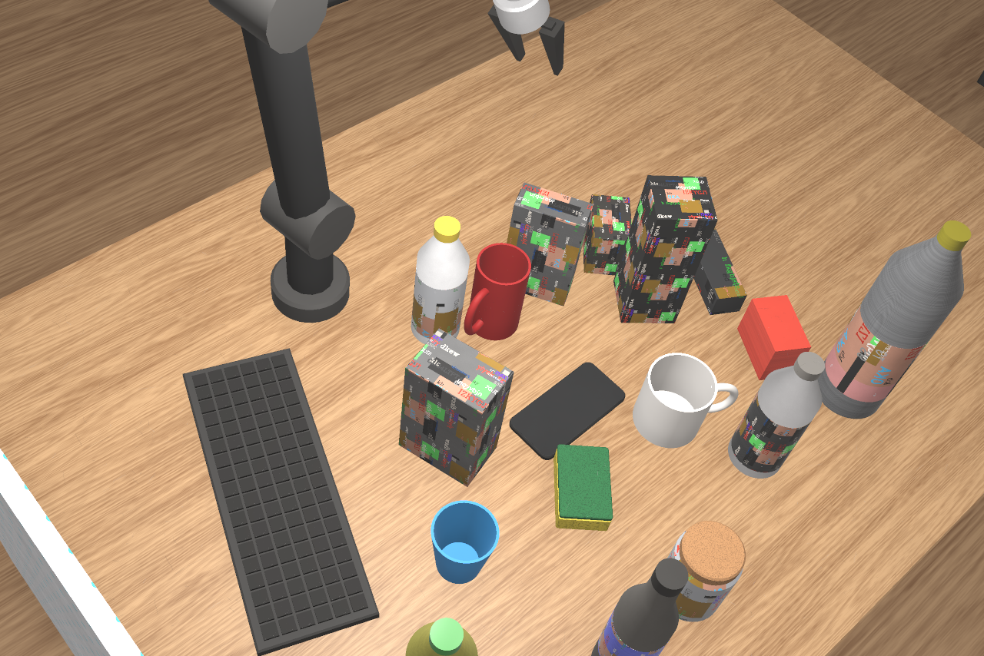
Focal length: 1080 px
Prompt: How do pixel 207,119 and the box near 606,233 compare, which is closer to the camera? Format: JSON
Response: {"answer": "box near 606,233"}

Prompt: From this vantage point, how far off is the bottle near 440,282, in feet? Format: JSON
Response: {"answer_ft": 4.1}

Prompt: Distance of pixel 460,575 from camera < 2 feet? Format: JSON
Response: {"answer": false}

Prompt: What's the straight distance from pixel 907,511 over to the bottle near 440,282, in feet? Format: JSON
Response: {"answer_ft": 2.1}

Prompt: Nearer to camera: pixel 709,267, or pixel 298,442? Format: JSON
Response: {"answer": "pixel 298,442"}

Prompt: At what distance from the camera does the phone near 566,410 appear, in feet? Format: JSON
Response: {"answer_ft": 4.3}

